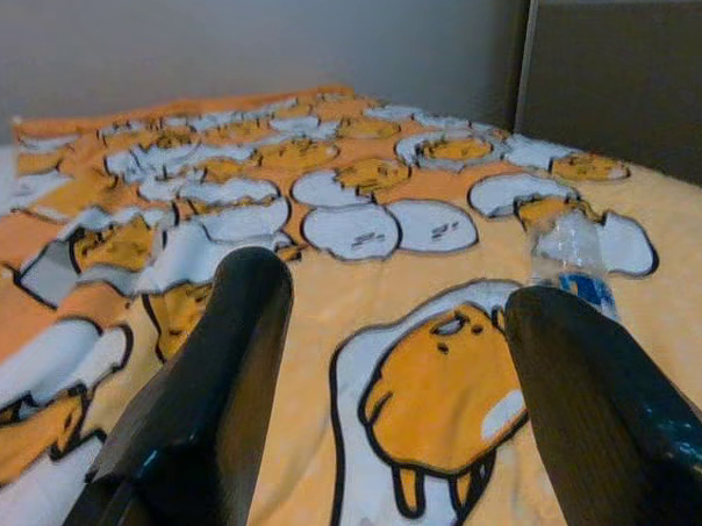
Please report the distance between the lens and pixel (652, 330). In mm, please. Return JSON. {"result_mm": 361}
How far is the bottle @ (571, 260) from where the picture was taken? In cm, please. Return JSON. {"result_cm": 45}
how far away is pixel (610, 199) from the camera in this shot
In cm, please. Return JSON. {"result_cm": 56}
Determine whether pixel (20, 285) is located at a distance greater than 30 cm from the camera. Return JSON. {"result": true}
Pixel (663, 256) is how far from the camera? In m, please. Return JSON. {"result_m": 0.45}
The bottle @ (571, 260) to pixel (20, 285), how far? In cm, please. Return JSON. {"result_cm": 54}
